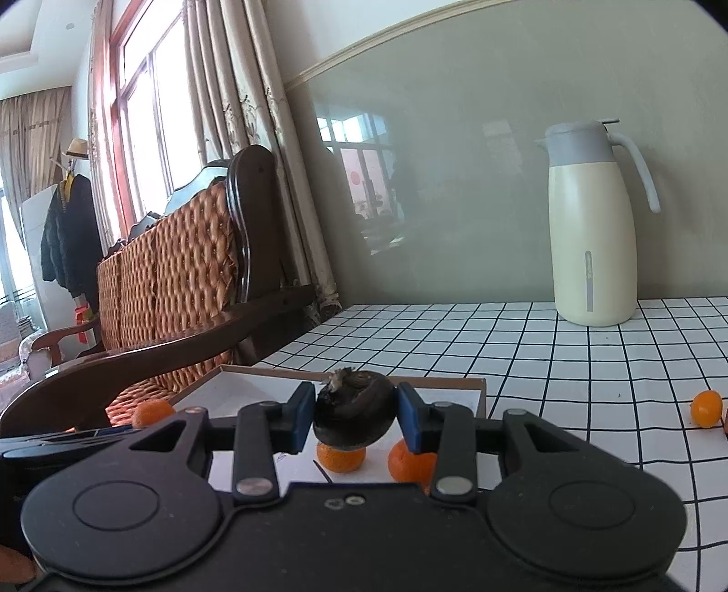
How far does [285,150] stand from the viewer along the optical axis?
0.682 meters

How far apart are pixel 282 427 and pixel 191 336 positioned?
0.475 meters

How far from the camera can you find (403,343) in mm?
489

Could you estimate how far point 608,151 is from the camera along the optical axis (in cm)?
30.9

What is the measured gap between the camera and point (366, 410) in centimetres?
12.5

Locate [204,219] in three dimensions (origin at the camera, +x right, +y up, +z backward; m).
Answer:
(-0.358, 0.210, -0.716)

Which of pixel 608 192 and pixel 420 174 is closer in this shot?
pixel 608 192

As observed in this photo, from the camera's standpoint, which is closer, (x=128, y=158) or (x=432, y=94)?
(x=432, y=94)

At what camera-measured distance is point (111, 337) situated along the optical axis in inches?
53.83

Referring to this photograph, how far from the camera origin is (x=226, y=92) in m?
0.680

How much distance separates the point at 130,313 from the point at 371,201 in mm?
1041

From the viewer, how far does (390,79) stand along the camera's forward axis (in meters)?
0.549

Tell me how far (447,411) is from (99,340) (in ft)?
7.285

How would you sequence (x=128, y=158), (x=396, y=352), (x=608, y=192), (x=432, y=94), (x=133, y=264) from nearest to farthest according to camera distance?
(x=608, y=192) → (x=396, y=352) → (x=432, y=94) → (x=133, y=264) → (x=128, y=158)

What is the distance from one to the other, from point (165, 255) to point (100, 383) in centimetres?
60.6

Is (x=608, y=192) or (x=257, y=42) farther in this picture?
(x=257, y=42)

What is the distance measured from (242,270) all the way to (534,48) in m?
0.703

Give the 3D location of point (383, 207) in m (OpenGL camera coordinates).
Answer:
(0.052, 0.203, -0.659)

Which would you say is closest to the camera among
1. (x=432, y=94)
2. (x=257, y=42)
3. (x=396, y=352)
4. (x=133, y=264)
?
(x=396, y=352)

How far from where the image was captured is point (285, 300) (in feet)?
2.214

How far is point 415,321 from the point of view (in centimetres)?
55.9

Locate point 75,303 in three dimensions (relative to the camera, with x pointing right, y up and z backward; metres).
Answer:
(-1.966, 0.039, -1.763)

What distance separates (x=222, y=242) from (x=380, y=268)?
0.341 meters
